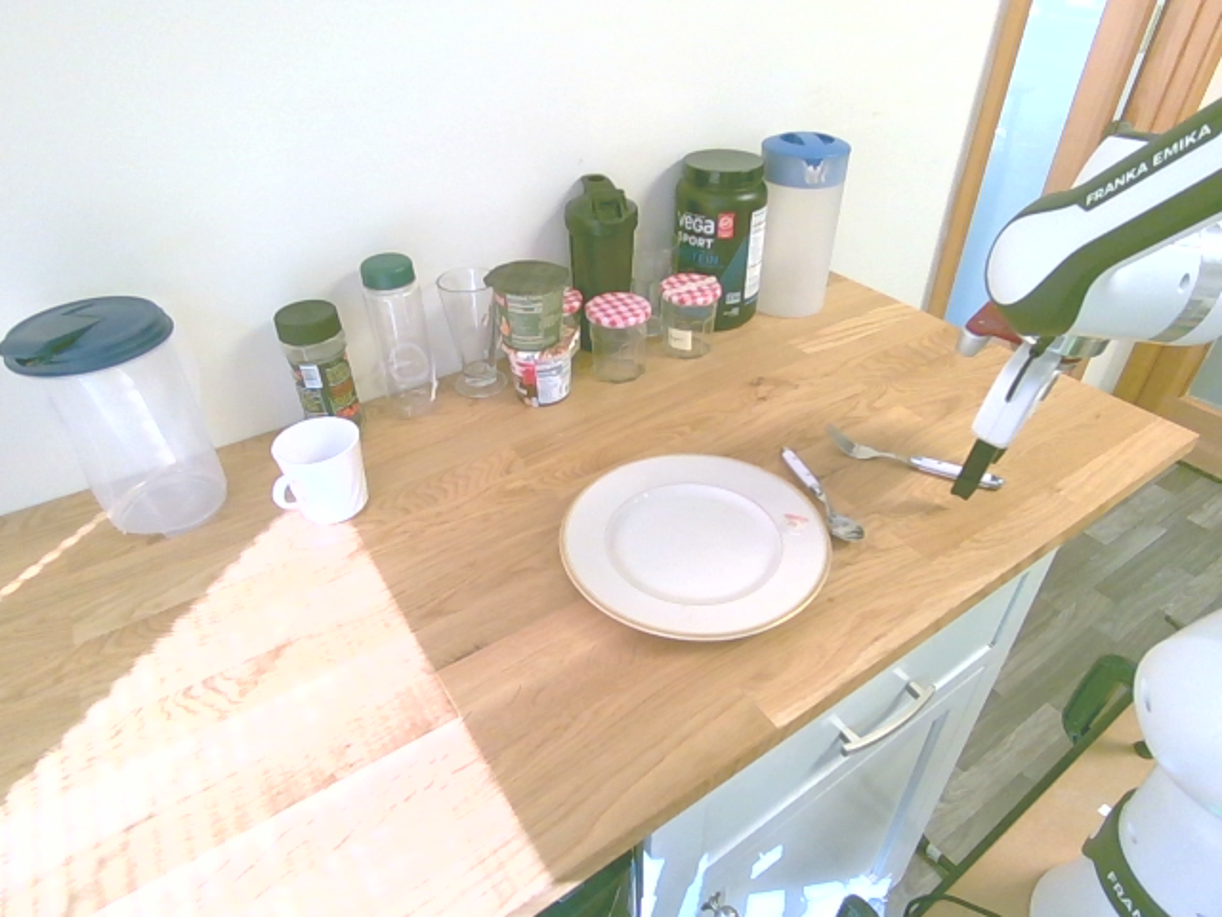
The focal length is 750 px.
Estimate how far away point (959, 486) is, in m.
0.763
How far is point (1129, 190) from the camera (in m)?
0.460
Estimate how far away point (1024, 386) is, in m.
0.635
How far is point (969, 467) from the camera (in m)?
0.742
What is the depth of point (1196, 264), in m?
0.511
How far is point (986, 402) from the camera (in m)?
0.657
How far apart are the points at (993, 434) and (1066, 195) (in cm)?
22.0
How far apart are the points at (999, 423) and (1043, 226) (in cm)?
19.2
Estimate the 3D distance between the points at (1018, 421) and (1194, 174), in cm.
26.0
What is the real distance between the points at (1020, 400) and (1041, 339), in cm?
5.5
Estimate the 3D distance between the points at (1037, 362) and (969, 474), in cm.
14.3
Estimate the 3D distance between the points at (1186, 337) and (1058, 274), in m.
0.126
